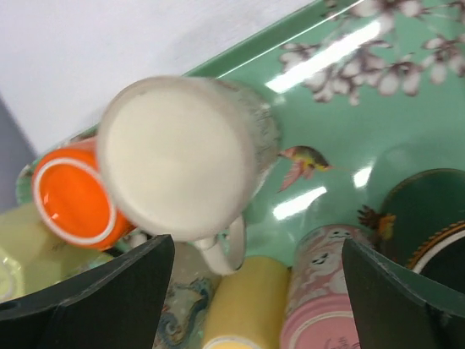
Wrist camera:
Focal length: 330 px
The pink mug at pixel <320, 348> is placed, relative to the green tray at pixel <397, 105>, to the left in this shot.
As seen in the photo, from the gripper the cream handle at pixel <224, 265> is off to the left.
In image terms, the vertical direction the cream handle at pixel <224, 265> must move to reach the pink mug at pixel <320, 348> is down.
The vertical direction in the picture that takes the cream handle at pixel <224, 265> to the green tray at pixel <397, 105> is up.
